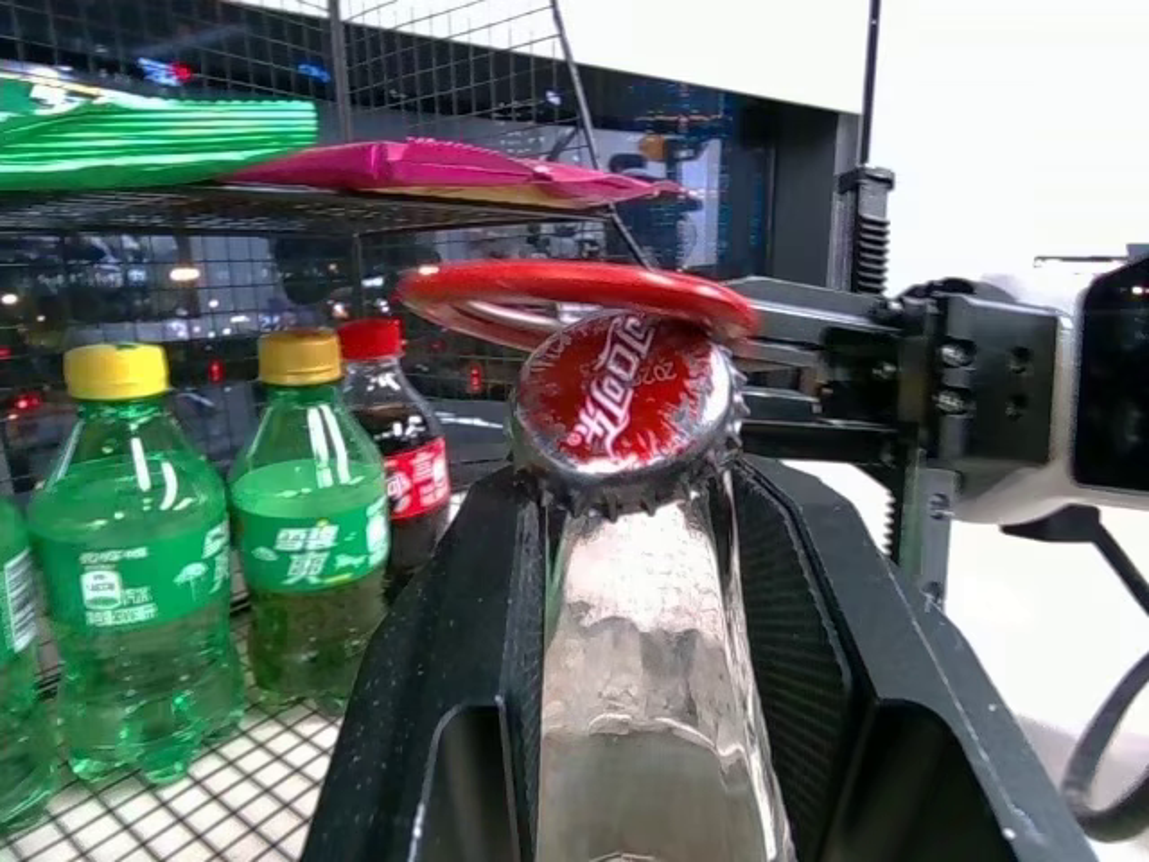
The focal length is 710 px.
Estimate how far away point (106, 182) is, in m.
0.17
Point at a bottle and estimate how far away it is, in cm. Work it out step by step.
Location: (130, 510)
Edge pixels: (112, 345), (152, 780)
Size in the image = √((152 - 112)² + (780 - 345)²) = 437 px
Real size ≈ 16.1 cm
Distance = focal length · real size / size in the image = 710 · 16.1 / 437 = 26.2 cm
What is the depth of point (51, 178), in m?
0.16
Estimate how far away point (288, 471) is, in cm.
27.5
